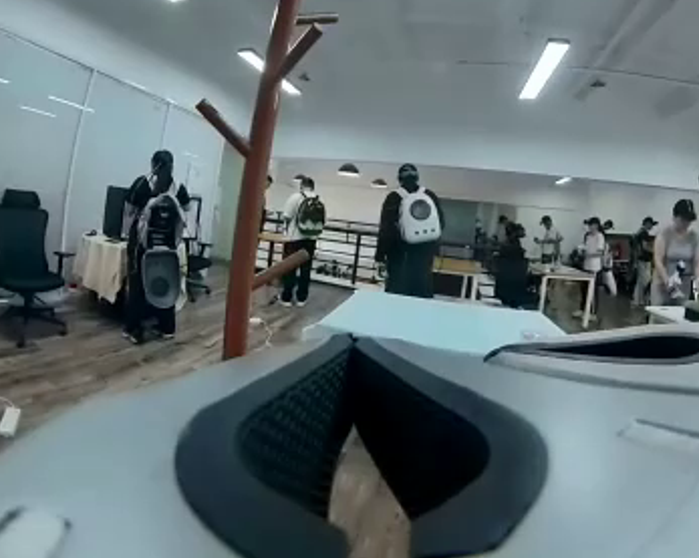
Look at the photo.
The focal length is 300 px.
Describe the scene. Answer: A wide-angle view shows a bright room with a wooden floor, where several people stand around desks and tables, some wearing backpacks. A reddish-brown post with short branches rises near a pale tabletop, and a dark gripper-like part fills the foreground. Office chairs and glass-like panels are on the left.
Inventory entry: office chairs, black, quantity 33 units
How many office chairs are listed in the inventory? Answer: The inventory lists 33 units of office chairs.
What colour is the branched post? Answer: Reddish brown
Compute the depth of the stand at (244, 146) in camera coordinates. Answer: 1.1 feet.
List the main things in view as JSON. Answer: ["people", "backpacks", "branched post", "office chairs", "tables", "ceiling lights", "wooden floor"]
